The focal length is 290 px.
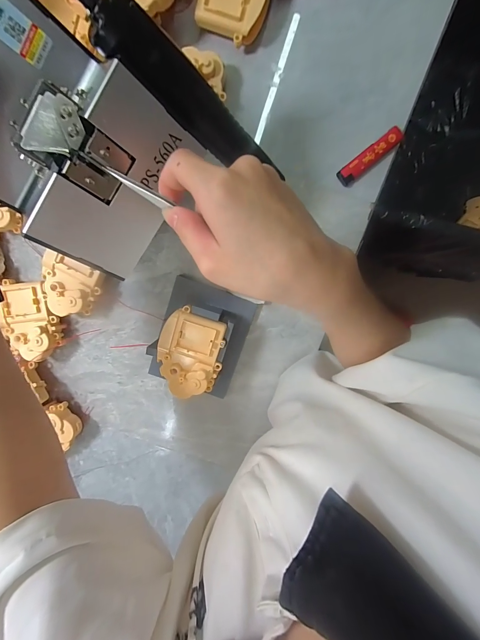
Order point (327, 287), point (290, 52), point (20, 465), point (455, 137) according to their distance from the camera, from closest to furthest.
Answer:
1. point (327, 287)
2. point (20, 465)
3. point (290, 52)
4. point (455, 137)

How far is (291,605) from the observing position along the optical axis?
0.470 ft

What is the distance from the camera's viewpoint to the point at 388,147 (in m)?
0.326

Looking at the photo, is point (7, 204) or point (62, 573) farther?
point (7, 204)

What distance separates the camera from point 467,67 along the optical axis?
1.829ft

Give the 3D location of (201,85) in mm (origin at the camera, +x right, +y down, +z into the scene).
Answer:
(-31, -185, 225)

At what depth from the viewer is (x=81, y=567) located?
0.189 m

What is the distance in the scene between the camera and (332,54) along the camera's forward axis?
32.3 centimetres

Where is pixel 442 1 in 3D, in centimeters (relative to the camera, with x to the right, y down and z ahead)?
(22.0, -34.6, 31.0)

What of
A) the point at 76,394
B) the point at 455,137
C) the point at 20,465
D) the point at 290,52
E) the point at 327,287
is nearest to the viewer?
the point at 327,287

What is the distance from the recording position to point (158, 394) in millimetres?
398

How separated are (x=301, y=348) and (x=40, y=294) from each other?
335 millimetres

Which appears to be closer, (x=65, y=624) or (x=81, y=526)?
(x=65, y=624)

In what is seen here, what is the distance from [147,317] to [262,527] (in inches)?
10.64

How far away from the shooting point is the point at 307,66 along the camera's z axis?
32.5 cm

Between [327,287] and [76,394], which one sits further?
[76,394]

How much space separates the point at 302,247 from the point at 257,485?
186mm

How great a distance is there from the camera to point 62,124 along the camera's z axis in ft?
0.587

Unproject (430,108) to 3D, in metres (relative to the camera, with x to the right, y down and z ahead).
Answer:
(0.399, -0.443, 0.598)

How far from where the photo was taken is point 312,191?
34.6 cm

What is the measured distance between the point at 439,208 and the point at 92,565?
80.1cm

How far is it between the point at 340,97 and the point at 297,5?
106mm

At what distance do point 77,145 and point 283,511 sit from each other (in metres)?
0.284
